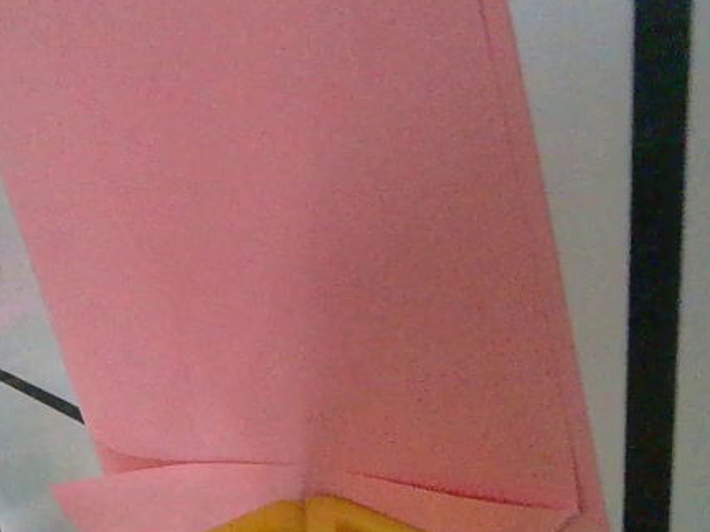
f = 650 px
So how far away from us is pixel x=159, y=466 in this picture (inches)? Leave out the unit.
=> 4.7
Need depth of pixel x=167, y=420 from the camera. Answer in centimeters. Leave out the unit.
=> 11.2
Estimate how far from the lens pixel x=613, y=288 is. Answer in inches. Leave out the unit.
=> 2.3
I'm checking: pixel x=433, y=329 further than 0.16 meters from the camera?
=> no
